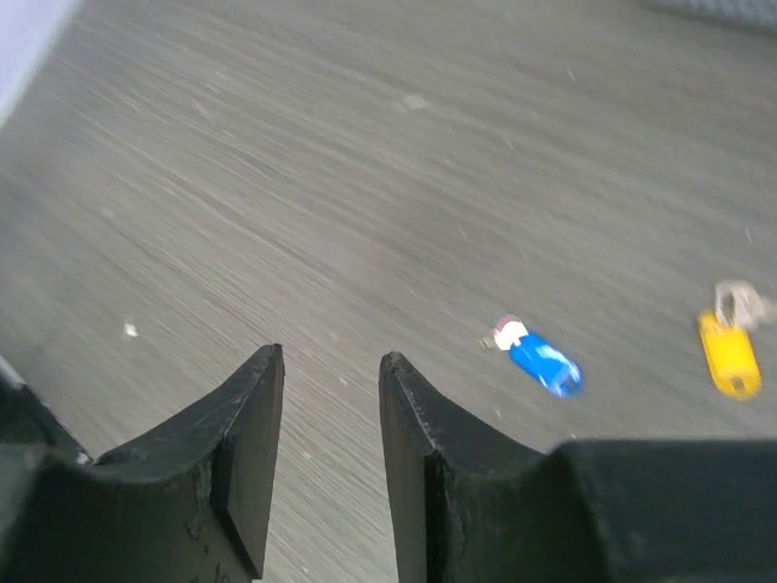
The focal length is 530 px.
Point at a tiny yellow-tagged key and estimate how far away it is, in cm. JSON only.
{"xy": [730, 354], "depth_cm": 28.7}
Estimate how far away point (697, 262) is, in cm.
30.7
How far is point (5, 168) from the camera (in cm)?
56.0
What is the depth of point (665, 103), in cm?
33.5
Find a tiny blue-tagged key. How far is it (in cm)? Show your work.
Pixel: (542, 361)
Endpoints: (493, 328), (581, 388)
Apparent size = √((581 − 493)² + (388 − 328)²) = 107 px
True size ≈ 6.3 cm
Distance = focal length × true size ÷ apparent size = 530 × 6.3 ÷ 107 = 31.2 cm
